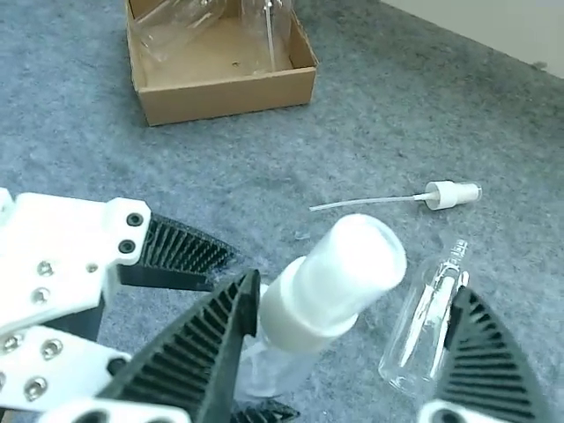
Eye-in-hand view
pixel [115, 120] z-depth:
13.9 inches
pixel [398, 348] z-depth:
10.7 inches
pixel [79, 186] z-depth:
12.4 inches
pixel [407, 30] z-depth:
17.8 inches
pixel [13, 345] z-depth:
4.1 inches
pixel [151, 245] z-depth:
5.8 inches
